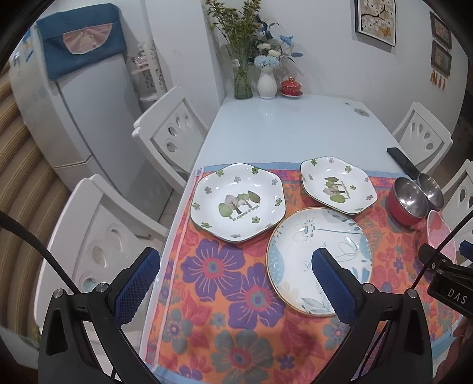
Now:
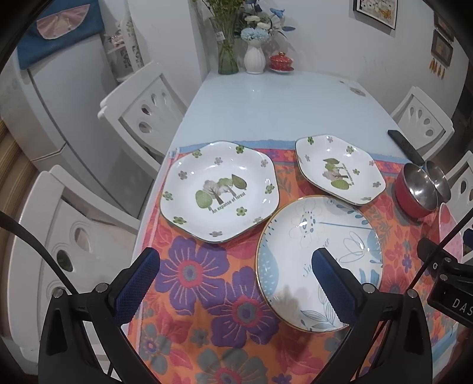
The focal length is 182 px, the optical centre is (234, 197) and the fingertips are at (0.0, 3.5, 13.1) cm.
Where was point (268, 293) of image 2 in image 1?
[275, 282]
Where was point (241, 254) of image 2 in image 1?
[255, 252]
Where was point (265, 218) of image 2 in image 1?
[274, 224]
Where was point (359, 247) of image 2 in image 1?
[353, 250]
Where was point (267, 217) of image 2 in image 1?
[276, 223]
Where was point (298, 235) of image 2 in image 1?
[300, 238]
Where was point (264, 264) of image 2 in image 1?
[272, 259]
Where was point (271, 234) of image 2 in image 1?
[279, 237]
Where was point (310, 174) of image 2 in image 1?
[312, 190]
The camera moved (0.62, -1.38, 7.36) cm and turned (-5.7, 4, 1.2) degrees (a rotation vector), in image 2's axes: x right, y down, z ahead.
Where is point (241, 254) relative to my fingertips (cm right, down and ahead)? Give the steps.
In image 1: (255, 252)
Lens distortion: too large to triangulate
Depth by eye ≈ 25.2 cm
Right of the camera ≈ 1.0 cm
Down from the camera ≈ 8.1 cm
Offset = (right, down, depth) - fingertips = (1.0, 8.1, 25.2) - (0.0, 3.5, 13.1) = (1.0, 4.6, 12.1) cm
Would closing now pinch that exact spot? no
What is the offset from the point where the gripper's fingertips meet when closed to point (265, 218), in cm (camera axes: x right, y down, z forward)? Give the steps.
In image 1: (274, 224)
Lens distortion: small
Without the rotation = (274, 224) rotated by (5.7, -4, -1.2) degrees = (261, 205)
Disparity in y = 205 - 218 = -13 px
Pixels from centre = 205 - 197 = 8 px
Depth = (focal length · move down - pixels from centre · move ahead) / disparity = (182 · (-1.38) - 8 · 7.36) / (-13) = (-251.16 - 58.88) / (-13) = -310.04 / (-13) = 23.8 cm
Right of the camera = (x - centre x) · depth / focal length = (265 - 234) · 23.8 / 182 = 4.1 cm
Down from the camera = (y - centre y) · depth / focal length = (218 - 197) · 23.8 / 182 = 2.7 cm
Offset = (right, down, depth) - fingertips = (4.1, 2.7, 23.8) - (0.0, 3.5, 13.1) = (4.1, -0.8, 10.7) cm
Would closing now pinch that exact spot? no
